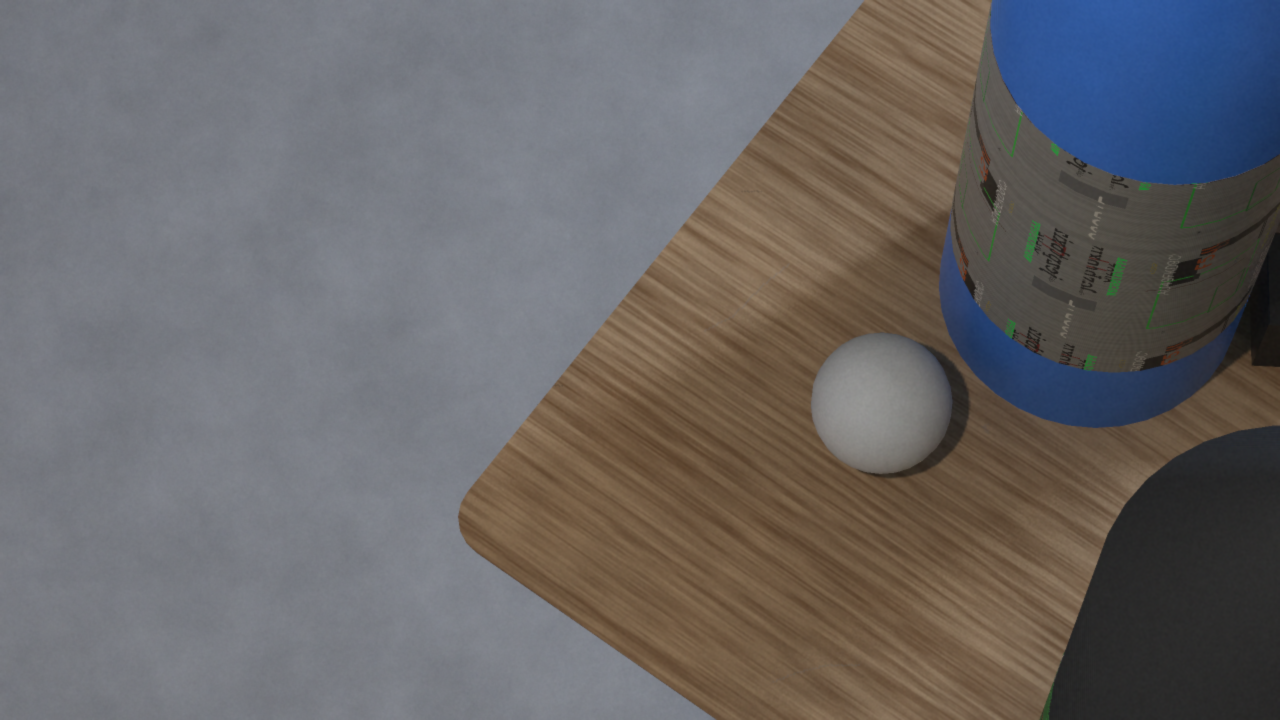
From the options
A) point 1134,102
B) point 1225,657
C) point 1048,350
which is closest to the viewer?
point 1225,657

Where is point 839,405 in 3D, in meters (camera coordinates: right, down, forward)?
(0.055, 0.013, 0.923)

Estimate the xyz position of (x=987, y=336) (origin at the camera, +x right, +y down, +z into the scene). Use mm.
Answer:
(98, -7, 936)

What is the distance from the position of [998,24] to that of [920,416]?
0.14 m

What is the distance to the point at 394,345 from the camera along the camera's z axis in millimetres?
1928

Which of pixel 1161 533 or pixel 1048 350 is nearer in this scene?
pixel 1161 533

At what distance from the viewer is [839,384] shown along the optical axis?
36.36 inches

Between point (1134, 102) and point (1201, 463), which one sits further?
point (1134, 102)

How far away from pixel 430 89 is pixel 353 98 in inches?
1.83

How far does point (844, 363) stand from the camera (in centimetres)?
92.6

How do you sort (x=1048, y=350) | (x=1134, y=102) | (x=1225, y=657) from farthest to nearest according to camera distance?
(x=1048, y=350) > (x=1134, y=102) > (x=1225, y=657)

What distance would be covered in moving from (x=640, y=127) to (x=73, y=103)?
0.34m

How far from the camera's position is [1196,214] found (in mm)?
831

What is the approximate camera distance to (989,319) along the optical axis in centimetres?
92.7

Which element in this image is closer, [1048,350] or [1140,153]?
[1140,153]

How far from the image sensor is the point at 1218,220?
83.8cm

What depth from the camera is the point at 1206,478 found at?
67.5 centimetres

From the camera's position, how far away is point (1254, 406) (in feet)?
3.15

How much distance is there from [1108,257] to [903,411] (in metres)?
0.09

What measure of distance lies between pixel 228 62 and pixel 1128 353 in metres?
1.17

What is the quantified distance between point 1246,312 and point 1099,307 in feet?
0.34

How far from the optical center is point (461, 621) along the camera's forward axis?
6.100 ft

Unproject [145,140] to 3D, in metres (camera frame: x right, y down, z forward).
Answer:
(-0.295, -0.131, 1.982)
